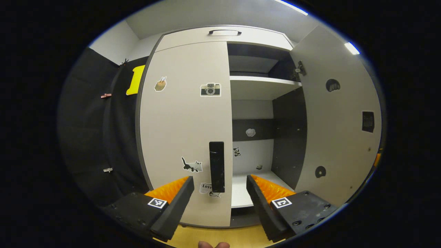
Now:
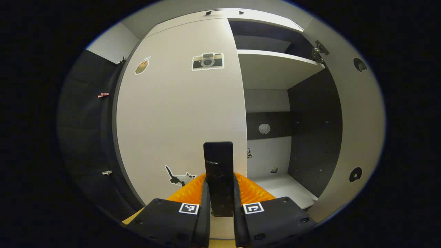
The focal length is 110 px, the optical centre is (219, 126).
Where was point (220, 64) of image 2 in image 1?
[218, 93]
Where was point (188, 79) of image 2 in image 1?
[197, 102]
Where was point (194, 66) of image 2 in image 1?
[201, 93]
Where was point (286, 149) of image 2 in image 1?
[269, 150]
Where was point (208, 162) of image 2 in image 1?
[210, 152]
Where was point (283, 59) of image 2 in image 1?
[265, 82]
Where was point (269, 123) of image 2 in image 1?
[255, 128]
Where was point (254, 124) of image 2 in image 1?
[242, 129]
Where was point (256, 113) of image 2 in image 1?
[245, 120]
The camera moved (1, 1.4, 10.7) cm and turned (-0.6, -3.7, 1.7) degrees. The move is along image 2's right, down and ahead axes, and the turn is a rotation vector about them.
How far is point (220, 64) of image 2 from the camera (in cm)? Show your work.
Same point in image 1: (218, 93)
Lens distortion: too large to triangulate
Depth by eye ≈ 14.3 cm
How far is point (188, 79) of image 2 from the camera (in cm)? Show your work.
Same point in image 1: (197, 102)
Lens distortion: too large to triangulate
Depth by eye ≈ 14.7 cm
